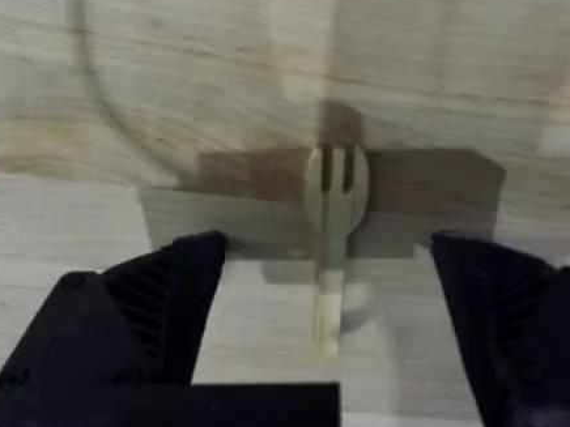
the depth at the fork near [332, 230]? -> 195 millimeters
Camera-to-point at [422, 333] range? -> 233 millimeters
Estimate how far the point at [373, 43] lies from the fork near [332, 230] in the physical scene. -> 74 millimeters
